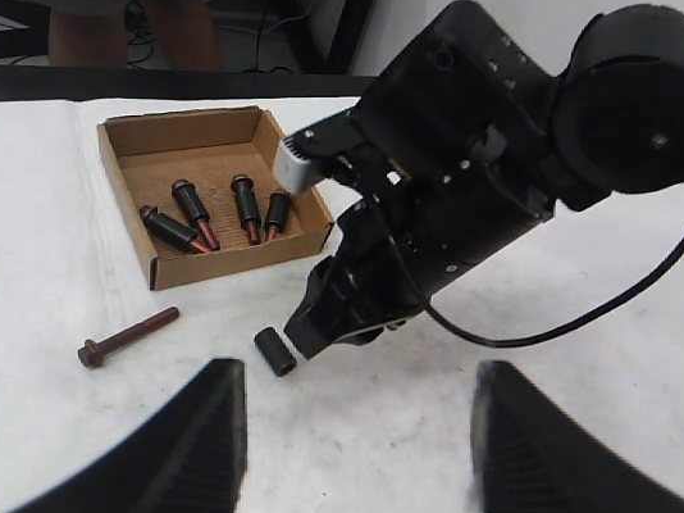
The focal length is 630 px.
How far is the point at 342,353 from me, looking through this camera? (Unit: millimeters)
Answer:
That's 498 mm.
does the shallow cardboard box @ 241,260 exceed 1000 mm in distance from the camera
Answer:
No.
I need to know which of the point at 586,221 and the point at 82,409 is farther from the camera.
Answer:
Farther: the point at 586,221
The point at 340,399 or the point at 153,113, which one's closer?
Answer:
It's the point at 340,399.
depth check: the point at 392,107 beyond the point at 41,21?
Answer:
No.
